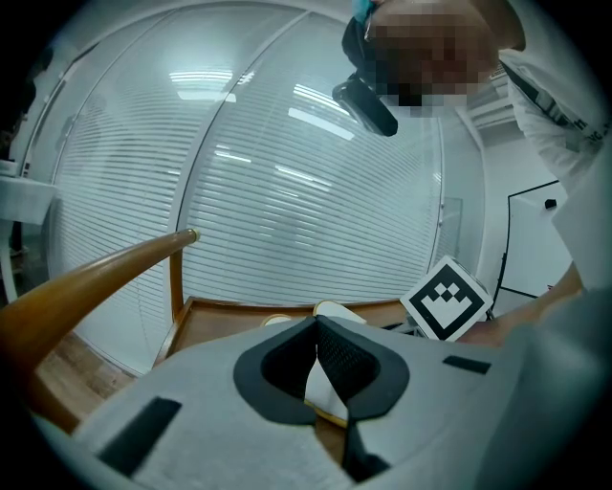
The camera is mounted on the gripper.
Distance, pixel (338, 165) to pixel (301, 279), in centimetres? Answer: 42.4
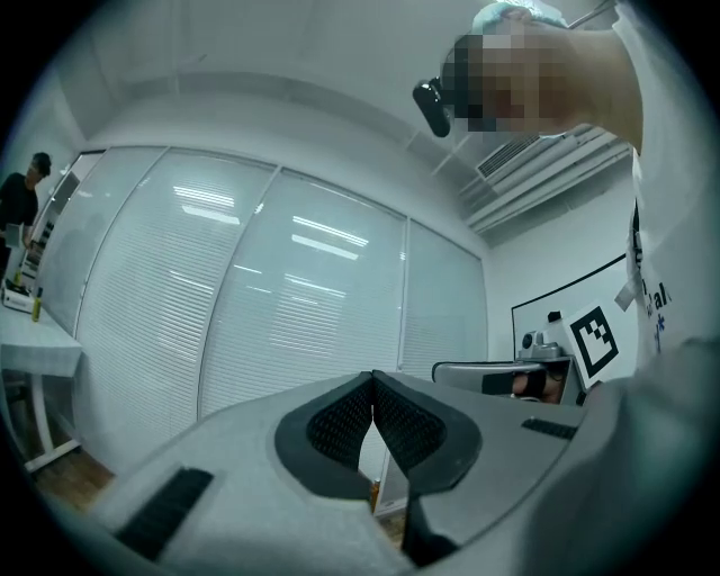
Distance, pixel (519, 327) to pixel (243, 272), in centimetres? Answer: 209.9
